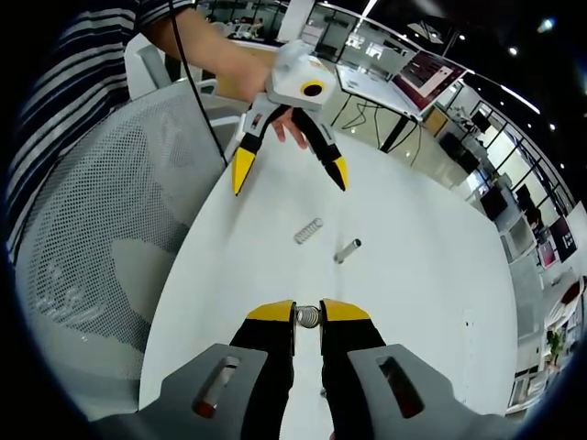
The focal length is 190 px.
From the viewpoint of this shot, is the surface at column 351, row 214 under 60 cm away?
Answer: Yes
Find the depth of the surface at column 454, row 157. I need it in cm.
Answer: 347.5 cm.
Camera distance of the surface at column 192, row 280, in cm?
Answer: The camera is 20.6 cm from the surface at column 192, row 280.
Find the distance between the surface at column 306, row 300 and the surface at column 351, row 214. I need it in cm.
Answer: 18.0 cm
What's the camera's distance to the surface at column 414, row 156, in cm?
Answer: Approximately 257.4 cm.
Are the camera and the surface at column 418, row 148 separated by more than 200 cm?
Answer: Yes
